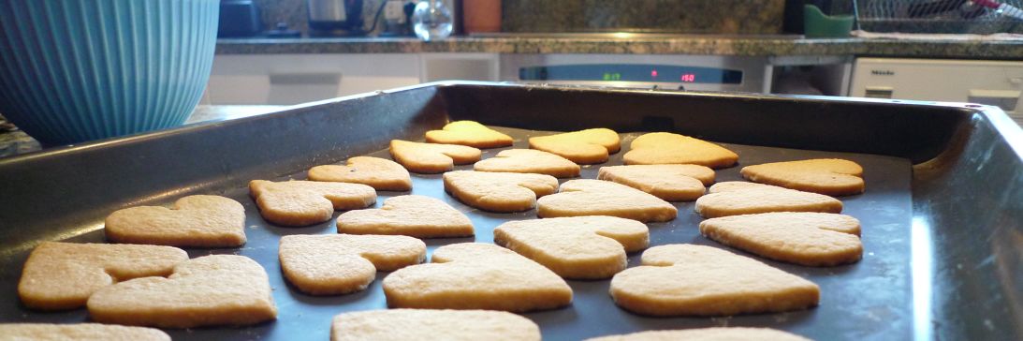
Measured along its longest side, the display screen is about 0.49m.
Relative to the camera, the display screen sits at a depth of 1.88m.
